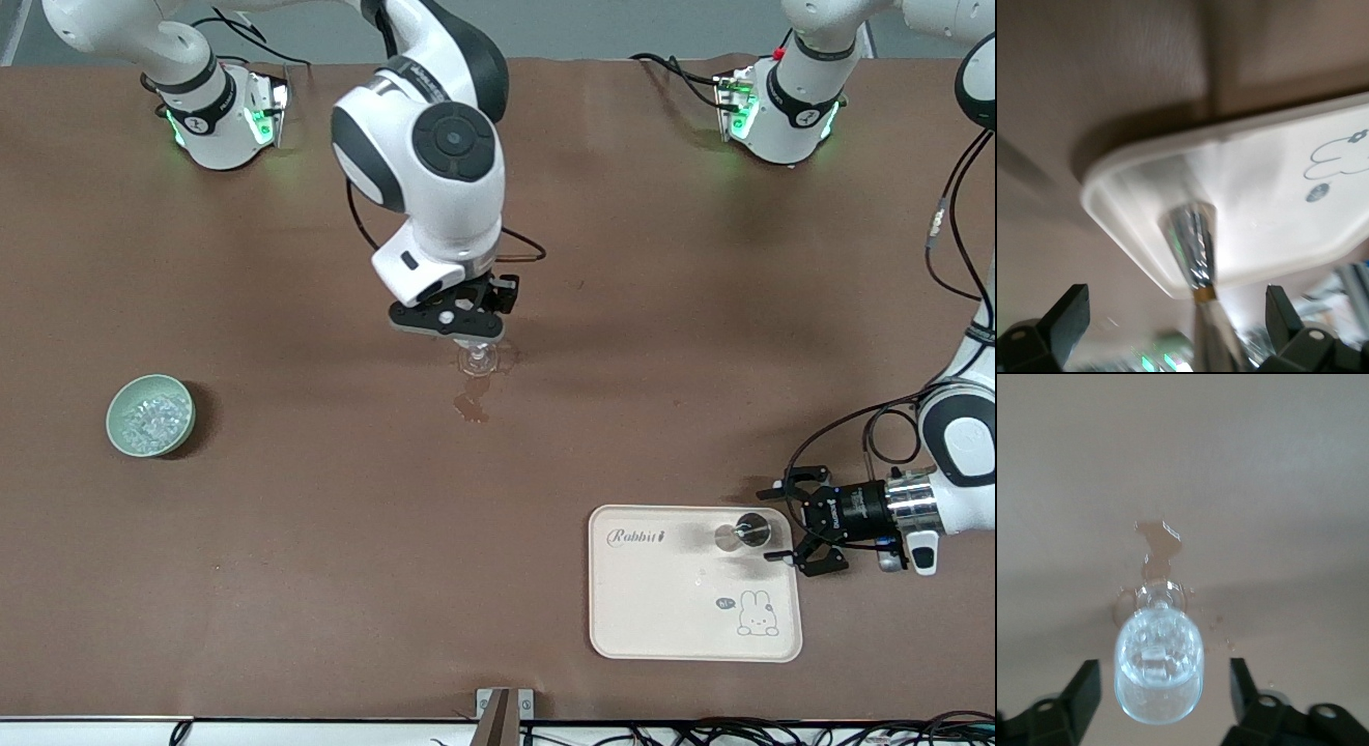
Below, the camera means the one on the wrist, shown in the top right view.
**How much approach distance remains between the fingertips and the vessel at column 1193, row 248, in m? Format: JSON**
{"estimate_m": 0.019}

